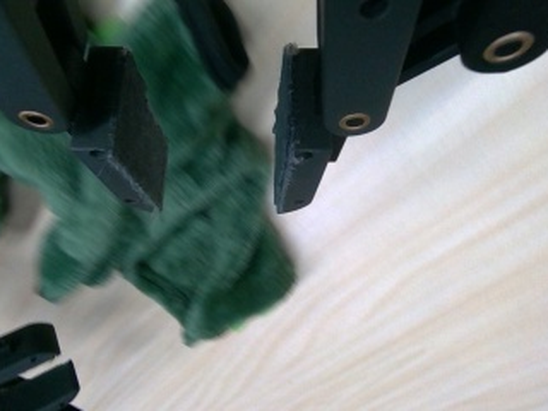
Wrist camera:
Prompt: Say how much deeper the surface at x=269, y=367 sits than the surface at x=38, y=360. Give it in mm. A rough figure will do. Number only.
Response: 116

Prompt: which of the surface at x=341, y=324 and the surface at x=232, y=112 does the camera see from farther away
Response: surface at x=341, y=324

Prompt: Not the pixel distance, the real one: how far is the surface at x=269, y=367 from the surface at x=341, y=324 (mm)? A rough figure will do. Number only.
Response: 76

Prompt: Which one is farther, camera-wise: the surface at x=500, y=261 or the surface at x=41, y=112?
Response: surface at x=500, y=261

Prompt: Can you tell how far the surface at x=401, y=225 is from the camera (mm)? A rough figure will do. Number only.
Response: 213

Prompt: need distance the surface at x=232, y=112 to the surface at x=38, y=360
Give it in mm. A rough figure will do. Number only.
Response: 158

